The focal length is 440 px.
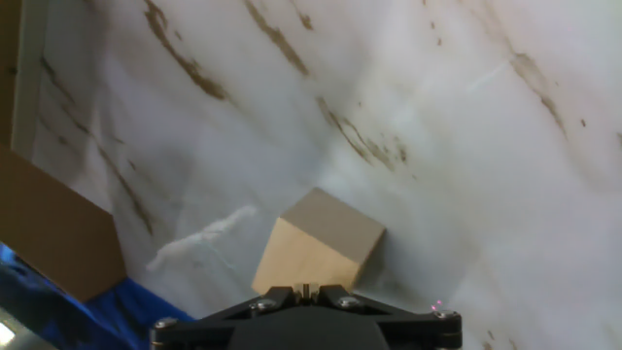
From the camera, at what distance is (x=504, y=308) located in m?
0.285

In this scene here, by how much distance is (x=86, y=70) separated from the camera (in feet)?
1.273

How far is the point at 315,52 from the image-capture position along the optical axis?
11.51 inches

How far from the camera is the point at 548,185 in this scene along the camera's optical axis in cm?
25.4

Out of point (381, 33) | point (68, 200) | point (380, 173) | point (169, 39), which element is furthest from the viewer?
point (68, 200)

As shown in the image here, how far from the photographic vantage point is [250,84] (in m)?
0.321

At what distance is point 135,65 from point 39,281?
0.897 feet

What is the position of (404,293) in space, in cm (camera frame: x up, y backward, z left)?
(-8.7, -31.3, -6.5)

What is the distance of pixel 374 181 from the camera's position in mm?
300

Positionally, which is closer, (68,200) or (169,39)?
(169,39)

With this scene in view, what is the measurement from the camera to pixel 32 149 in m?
0.449

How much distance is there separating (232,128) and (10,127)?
0.236 meters

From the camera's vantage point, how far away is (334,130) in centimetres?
30.2

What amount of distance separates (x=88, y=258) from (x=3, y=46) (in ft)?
0.642

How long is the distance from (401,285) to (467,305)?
0.148 feet

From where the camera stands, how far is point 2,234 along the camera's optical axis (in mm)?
341

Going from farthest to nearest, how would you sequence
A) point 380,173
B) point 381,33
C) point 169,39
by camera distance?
point 169,39 > point 380,173 > point 381,33

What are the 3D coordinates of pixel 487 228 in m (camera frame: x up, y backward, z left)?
(-0.036, -0.276, -0.109)

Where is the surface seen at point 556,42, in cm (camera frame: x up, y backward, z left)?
(6.8, -23.3, -12.8)

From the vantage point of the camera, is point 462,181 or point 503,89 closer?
point 503,89

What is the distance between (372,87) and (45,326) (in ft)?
1.278

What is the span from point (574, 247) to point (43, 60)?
45.4 cm

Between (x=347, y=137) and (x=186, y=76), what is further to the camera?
(x=186, y=76)
